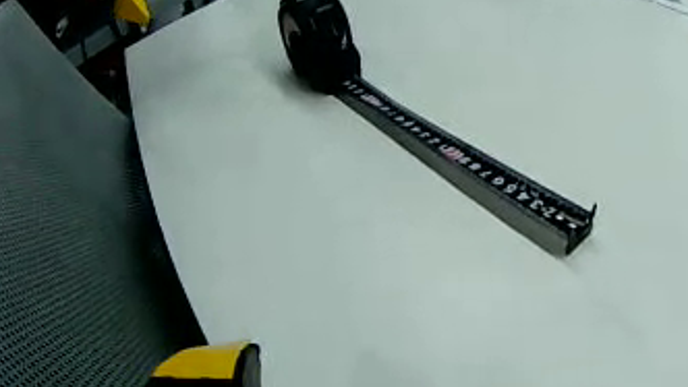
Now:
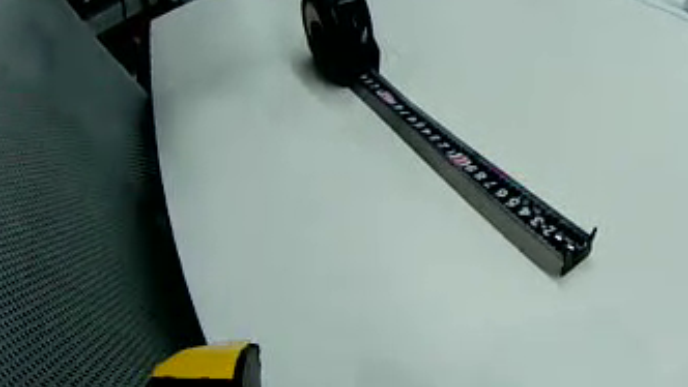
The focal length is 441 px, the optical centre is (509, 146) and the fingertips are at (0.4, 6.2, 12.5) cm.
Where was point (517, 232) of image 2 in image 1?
[517, 217]
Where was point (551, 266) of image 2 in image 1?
[554, 246]
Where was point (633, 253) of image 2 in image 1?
[633, 230]
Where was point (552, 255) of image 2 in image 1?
[555, 235]
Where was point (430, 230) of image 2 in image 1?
[429, 224]
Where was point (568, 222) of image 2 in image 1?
[568, 202]
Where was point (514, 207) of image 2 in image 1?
[512, 193]
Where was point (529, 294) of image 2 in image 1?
[532, 277]
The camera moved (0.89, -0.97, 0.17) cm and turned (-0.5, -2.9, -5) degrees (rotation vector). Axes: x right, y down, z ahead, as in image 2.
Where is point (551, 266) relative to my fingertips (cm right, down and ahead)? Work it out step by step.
Same point in image 1: (554, 246)
Lens distortion: small
With the camera's turn undone = (554, 246) rotated by (0.5, 2.9, 5) degrees = (568, 247)
Parallax in y = 247 - 266 = -19 px
Pixels from centre = 247 - 146 = 101 px
Depth = (focal length · move down - pixels from centre · move ahead) / parallax = (441 · (-0.97) - 101 · 0.17) / (-19) = (-427.77 - 17.17) / (-19) = -444.94 / (-19) = 23.4 cm
Right of the camera ≈ 2.3 cm
Down from the camera ≈ 6.6 cm
From the fingertips = (right, down, depth) - fingertips = (2.3, 6.6, 23.4) - (0.4, 6.2, 12.5) = (1.9, 0.4, 10.9) cm
Would closing now pinch that exact spot? no
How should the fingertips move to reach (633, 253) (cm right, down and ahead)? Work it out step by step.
Same point in image 1: (633, 230)
Lens distortion: too large to triangulate
Estimated depth ≈ 24.7 cm
Right of the camera ≈ 7.3 cm
Down from the camera ≈ 6.3 cm
From the fingertips = (right, down, depth) - fingertips = (7.3, 6.3, 24.7) - (0.4, 6.2, 12.5) = (6.9, 0.1, 12.2) cm
Would closing now pinch that exact spot? no
